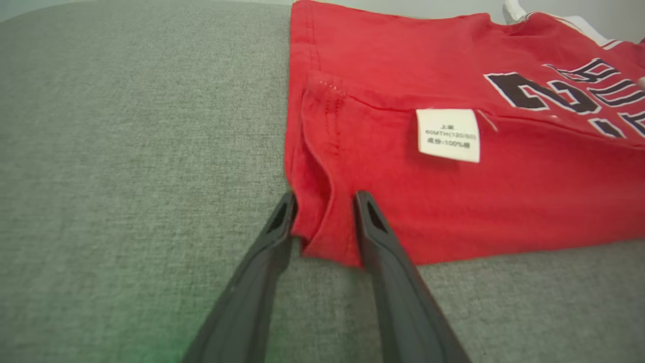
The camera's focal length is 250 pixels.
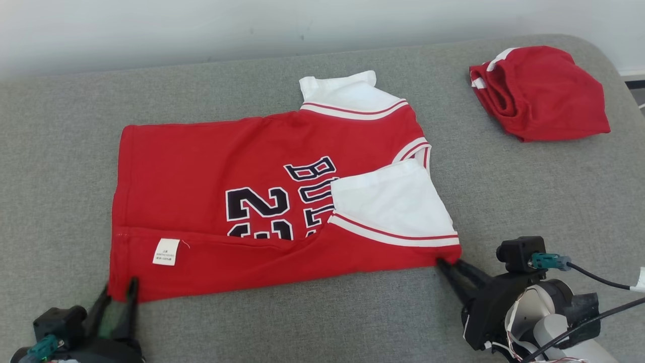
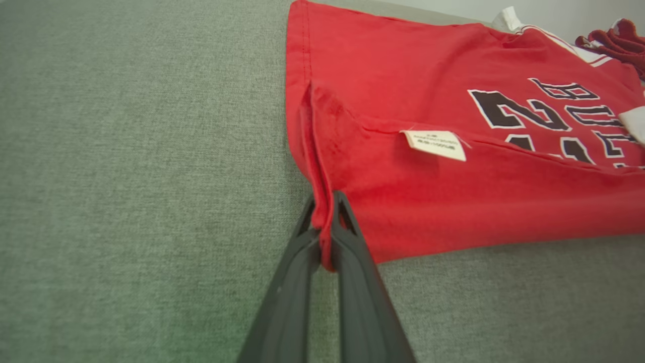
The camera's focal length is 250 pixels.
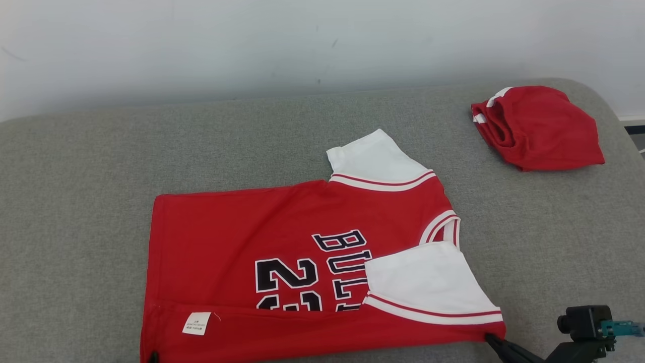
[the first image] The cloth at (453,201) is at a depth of 10.4 centimetres.
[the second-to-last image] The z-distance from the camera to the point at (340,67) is 17.2 centimetres.
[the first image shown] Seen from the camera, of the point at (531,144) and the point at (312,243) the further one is the point at (531,144).
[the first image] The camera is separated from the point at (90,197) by 9.1 centimetres.
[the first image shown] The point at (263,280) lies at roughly 6.7 centimetres from the camera.
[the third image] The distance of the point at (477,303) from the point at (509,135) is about 10.9 centimetres.
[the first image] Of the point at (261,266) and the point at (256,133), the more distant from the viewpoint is the point at (256,133).
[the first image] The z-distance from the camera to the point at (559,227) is 10.3 centimetres.
